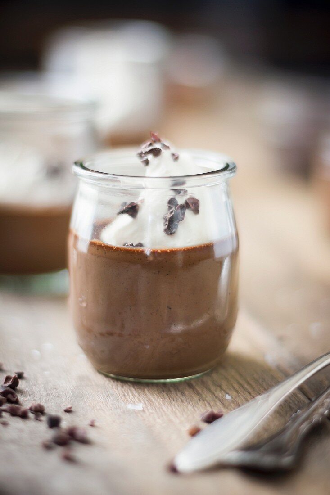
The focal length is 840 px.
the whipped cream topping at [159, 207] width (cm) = 4.7
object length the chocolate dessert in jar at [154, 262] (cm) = 9.4
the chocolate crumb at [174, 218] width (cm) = 0.7
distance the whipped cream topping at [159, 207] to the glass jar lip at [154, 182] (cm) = 0.9
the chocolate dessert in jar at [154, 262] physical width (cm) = 6.4
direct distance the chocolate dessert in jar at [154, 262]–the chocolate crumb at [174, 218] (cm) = 1.8
